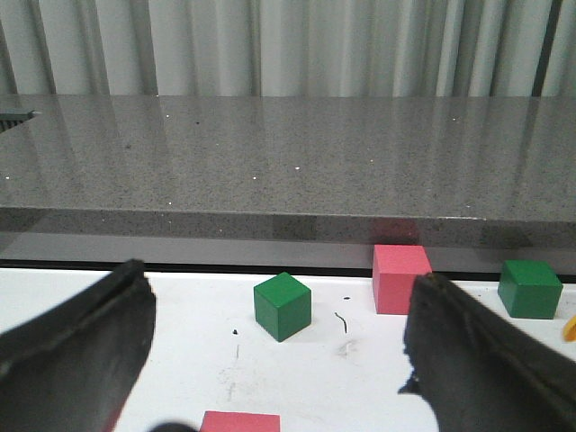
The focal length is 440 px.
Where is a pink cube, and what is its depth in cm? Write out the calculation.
Pixel: (399, 265)
Opposite edges: (402, 246), (402, 314)
Span in the image = 314 − 246 = 68 px
True span ≈ 8.1 cm
Distance = focal length × true span / span in the image = 440 × 8.1 / 68 = 52.4 cm
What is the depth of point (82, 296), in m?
0.084
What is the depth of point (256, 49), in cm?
114.9
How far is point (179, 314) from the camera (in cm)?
53.6
